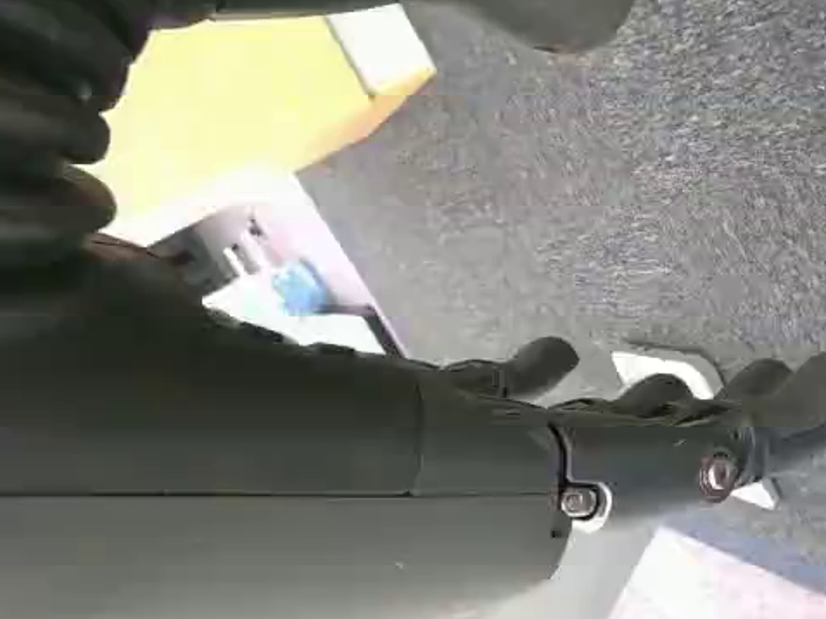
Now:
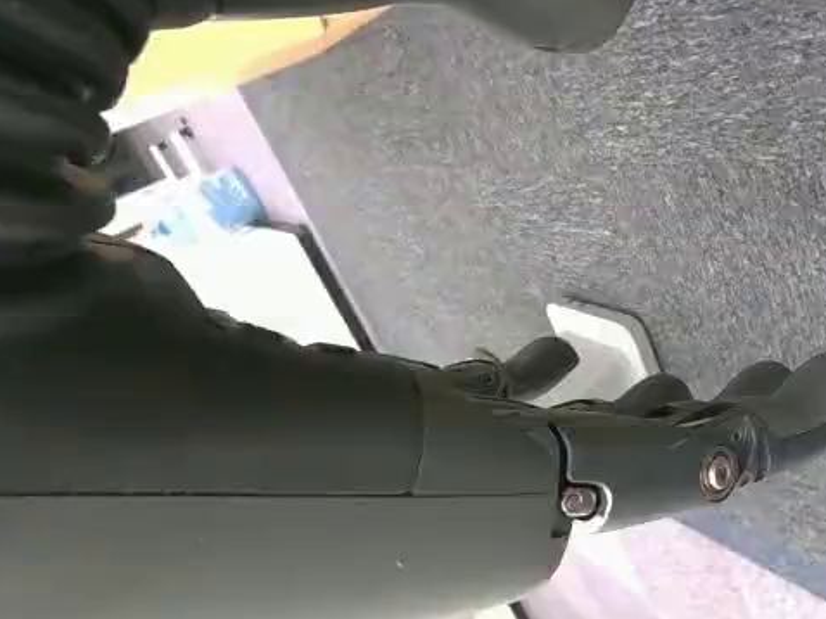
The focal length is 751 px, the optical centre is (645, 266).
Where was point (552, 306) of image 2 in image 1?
[617, 355]
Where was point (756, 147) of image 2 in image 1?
[812, 156]
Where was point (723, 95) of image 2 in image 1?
[772, 107]
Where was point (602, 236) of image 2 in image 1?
[661, 274]
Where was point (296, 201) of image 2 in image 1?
[360, 284]
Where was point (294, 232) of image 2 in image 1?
[361, 314]
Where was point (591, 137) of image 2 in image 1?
[641, 173]
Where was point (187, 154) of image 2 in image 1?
[258, 252]
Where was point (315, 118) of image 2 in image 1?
[371, 197]
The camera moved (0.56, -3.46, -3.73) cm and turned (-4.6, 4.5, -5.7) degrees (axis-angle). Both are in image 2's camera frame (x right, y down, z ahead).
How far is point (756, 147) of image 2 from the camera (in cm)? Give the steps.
Same point in image 1: (812, 156)
Lens distortion: small
Without the rotation = (812, 156) rotated by (4.6, -4.5, 5.7) degrees = (766, 110)
Disparity in y = 110 - 147 = -37 px
Pixels from centre = 110 - 266 = -156 px
Depth = (focal length · move down - pixels from centre · move ahead) / disparity = (751 · (-3.46) - (-156) · (-3.73)) / (-37) = (-2598.46 - 581.88) / (-37) = -3180.34 / (-37) = 86.0 cm
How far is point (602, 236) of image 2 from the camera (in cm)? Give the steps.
Same point in image 1: (661, 274)
Lens distortion: small
Without the rotation = (661, 274) rotated by (4.6, -4.5, 5.7) degrees = (604, 212)
Disparity in y = 212 - 236 = -24 px
Pixels from centre = 212 - 266 = -54 px
Depth = (focal length · move down - pixels from centre · move ahead) / disparity = (751 · (-3.46) - (-54) · (-3.73)) / (-24) = (-2598.46 - 201.42) / (-24) = -2799.88 / (-24) = 116.7 cm
